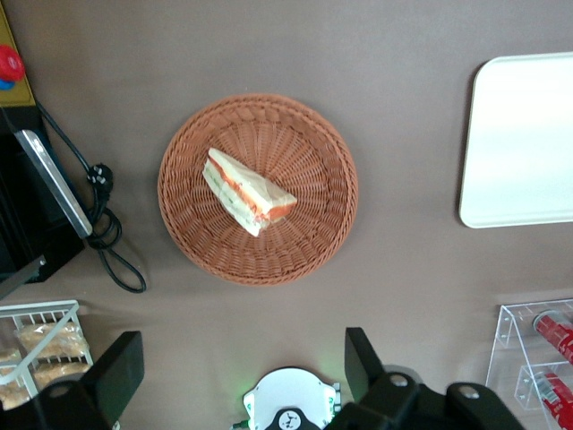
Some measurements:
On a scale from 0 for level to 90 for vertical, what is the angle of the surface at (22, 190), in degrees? 89 degrees
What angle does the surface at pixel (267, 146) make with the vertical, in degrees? 84 degrees
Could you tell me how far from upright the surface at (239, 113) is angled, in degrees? 31 degrees
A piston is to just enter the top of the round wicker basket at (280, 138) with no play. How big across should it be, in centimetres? 27.4 centimeters
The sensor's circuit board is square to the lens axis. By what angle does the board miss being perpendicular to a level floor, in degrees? 70 degrees
